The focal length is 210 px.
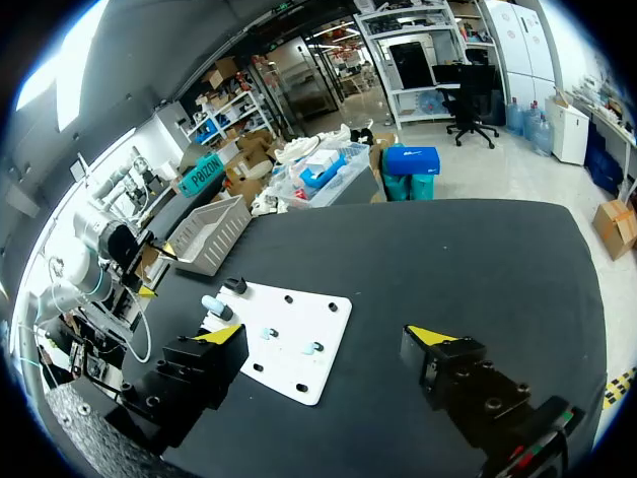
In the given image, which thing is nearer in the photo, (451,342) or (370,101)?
(451,342)

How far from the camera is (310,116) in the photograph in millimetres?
4815

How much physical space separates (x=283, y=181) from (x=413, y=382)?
109.9cm

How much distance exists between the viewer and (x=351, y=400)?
7.83 inches

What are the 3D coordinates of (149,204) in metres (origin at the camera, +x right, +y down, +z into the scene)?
(-2.889, -0.631, 2.791)

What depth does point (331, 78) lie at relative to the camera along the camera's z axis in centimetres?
412.8

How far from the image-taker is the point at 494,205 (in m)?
0.29

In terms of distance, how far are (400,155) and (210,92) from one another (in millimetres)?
3866

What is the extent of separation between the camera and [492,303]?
19.8 cm

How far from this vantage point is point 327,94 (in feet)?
14.47

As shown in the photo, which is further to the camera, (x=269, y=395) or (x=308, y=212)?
(x=308, y=212)

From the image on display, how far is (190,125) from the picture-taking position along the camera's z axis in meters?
3.95

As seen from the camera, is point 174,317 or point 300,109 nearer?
point 174,317

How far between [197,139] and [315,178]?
4644 mm

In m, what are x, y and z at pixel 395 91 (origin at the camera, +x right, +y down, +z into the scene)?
(1.007, -2.009, 2.258)

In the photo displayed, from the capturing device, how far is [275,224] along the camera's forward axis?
53.7 centimetres

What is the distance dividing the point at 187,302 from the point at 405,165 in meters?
1.26
